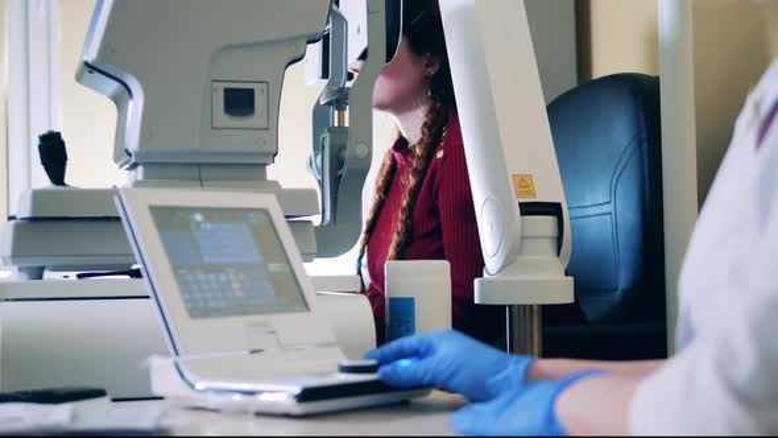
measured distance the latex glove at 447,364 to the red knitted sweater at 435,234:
4 ft
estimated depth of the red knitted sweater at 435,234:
9 ft
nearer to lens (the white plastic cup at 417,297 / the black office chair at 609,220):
The white plastic cup
